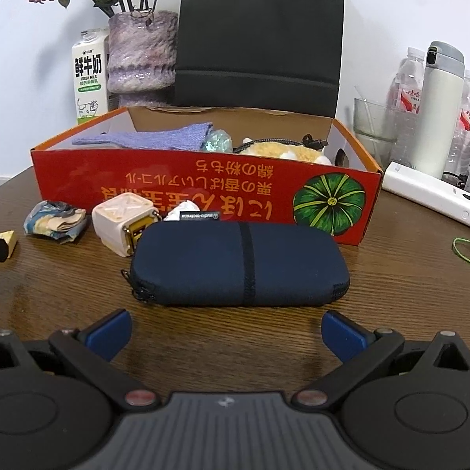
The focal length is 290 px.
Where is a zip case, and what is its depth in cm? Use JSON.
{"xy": [241, 264], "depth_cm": 17.3}
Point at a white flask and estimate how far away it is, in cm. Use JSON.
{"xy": [439, 109], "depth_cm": 30.4}
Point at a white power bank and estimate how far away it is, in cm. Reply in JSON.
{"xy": [431, 197], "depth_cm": 31.1}
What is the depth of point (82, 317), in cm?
17.0
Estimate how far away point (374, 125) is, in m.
0.380
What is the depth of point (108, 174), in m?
0.239
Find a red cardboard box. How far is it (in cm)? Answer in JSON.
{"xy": [207, 195], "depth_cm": 23.7}
